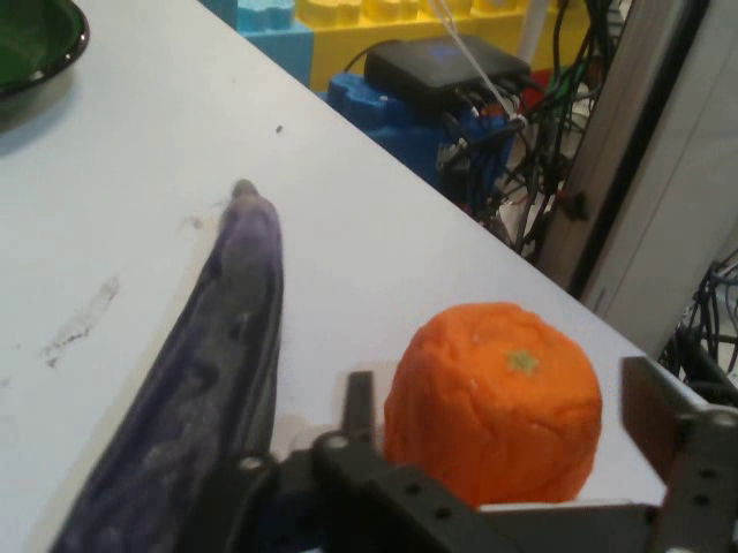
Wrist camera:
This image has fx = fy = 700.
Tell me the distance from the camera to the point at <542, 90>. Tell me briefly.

Maybe 1036 mm.

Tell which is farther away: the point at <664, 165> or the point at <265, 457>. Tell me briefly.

The point at <664, 165> is deeper.

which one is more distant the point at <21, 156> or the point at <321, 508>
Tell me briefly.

The point at <21, 156>, I'd say.

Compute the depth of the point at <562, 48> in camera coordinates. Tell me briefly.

Depth: 1762 mm.

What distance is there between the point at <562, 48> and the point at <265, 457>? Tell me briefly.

Close to 1811 mm.

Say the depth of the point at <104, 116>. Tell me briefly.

370 mm, roughly.

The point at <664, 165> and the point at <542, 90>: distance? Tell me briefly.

It comes to 561 mm.

